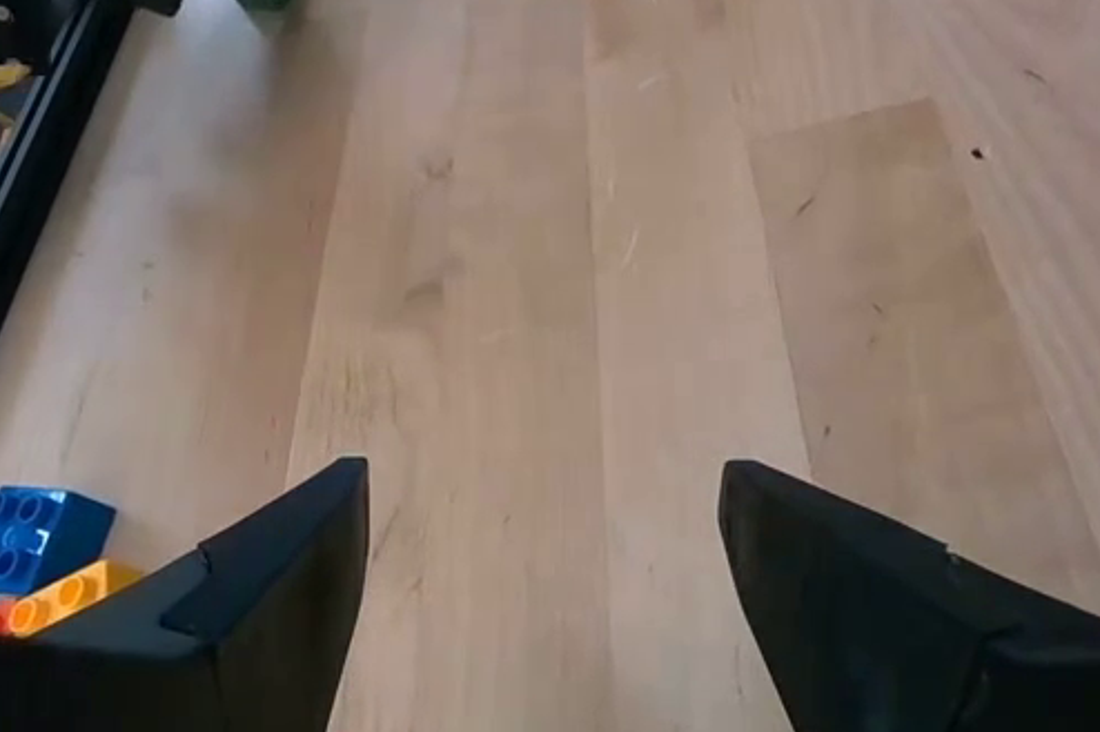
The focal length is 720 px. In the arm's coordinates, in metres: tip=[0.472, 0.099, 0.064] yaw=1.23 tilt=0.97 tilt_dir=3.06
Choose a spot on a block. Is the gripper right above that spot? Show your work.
Block: pixel (45, 526)
Spot straight below the gripper: (634, 609)
Error right in the picture ≈ -0.166 m
Error up in the picture ≈ 0.034 m
Picture right, in the arm's axes = (cos(yaw), sin(yaw)) = (cos(1.23), sin(1.23)) = (0.334, 0.942)
Picture up, in the arm's axes = (-sin(yaw), cos(yaw)) = (-0.942, 0.334)
Move = error right · picture right + error up · picture up = -0.166 · (0.334, 0.942) + 0.034 · (-0.942, 0.334) = (-0.087, -0.145) m
Target = tip + move = (0.472, 0.099) + (-0.087, -0.145) = (0.385, -0.046) m
Distance to move = √((-0.087)² + (-0.145)²) = 0.169 m
Lined up (within 0.02 m)? 0.169 ≥ 0.02, so no
